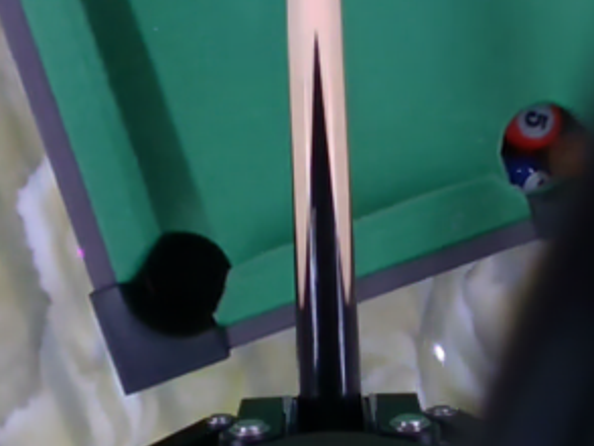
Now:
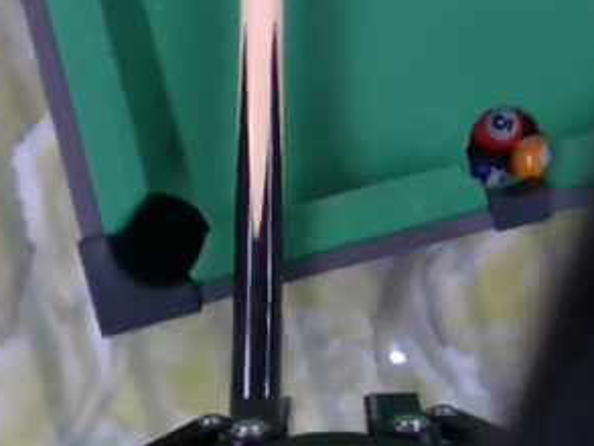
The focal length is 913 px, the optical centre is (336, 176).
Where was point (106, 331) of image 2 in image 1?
[129, 389]
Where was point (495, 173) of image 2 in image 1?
[534, 175]
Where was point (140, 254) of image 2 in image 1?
[158, 301]
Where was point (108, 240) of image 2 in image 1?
[122, 288]
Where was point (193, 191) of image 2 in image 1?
[211, 225]
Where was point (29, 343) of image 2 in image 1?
[54, 400]
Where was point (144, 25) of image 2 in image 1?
[142, 50]
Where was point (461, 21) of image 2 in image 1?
[485, 13]
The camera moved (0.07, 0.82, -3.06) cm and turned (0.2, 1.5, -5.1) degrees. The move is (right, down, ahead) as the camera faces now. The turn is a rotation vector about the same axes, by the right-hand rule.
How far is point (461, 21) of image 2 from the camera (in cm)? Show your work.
Same point in image 1: (485, 13)
Lens distortion: small
Without the rotation = (485, 13) rotated by (-0.2, -1.5, 5.1) degrees = (474, 30)
Parallax in x = 474 - 461 = 13 px
Pixels from centre = 474 - 336 = 138 px
Depth = (focal length * move right - pixels from centre * move ahead) / parallax = (913 * 0.07 - 138 * (-3.06)) / 13 = (63.91 - (-422.28)) / 13 = 486.19 / 13 = 37.4 cm
